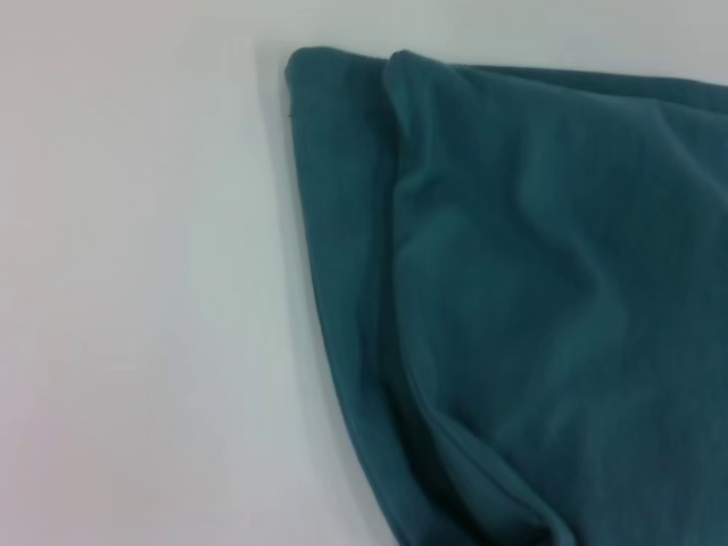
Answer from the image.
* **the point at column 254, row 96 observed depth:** 26.6 cm.
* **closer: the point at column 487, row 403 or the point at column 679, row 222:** The point at column 487, row 403.
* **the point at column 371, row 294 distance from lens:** 26.0 cm.
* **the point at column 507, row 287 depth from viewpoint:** 27.2 cm.
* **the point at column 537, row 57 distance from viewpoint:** 30.7 cm.
